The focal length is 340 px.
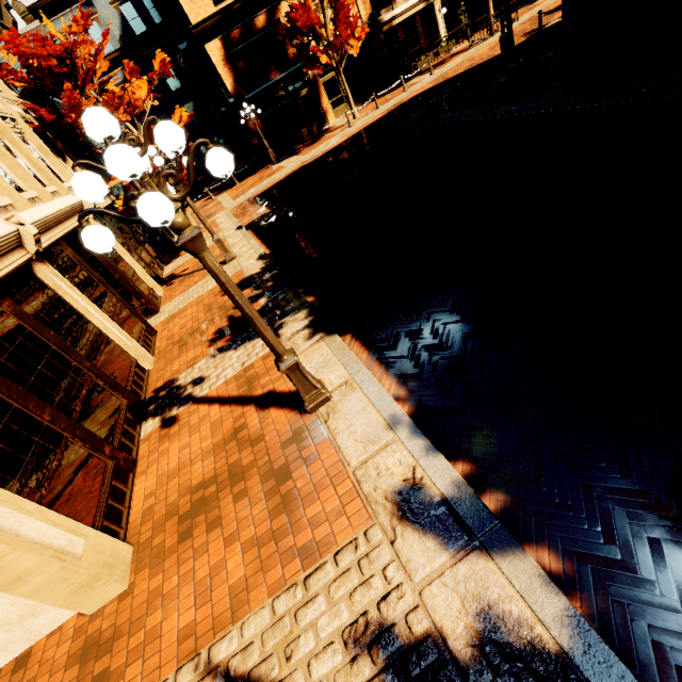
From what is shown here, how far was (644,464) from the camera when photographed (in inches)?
108

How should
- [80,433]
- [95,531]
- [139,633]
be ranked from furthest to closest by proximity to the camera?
1. [80,433]
2. [95,531]
3. [139,633]

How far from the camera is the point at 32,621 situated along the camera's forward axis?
3807mm

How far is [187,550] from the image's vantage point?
393 centimetres

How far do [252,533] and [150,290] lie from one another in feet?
33.8

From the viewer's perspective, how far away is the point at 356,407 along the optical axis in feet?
14.1

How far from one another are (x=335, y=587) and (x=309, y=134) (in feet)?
90.6

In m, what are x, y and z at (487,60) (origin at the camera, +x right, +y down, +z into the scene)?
(7.34, -14.06, 17.08)

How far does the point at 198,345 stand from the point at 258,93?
71.2ft

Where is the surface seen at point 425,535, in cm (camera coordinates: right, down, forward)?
(73, 167, 293)

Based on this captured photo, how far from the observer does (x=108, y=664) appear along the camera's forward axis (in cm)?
338

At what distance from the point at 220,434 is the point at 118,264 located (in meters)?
8.03

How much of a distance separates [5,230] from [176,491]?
518 cm

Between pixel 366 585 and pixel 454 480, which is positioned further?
pixel 454 480

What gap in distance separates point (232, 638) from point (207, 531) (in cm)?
123

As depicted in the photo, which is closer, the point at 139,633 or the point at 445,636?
the point at 445,636

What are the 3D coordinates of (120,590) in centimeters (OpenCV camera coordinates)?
(-251, 285, 388)

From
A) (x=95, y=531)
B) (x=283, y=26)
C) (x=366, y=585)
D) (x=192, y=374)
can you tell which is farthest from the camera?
(x=283, y=26)

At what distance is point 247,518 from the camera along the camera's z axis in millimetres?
3875

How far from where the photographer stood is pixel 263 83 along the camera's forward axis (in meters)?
22.2

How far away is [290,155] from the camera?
22.8 m

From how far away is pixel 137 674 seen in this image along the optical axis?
320 cm

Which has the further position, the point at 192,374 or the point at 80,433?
the point at 192,374
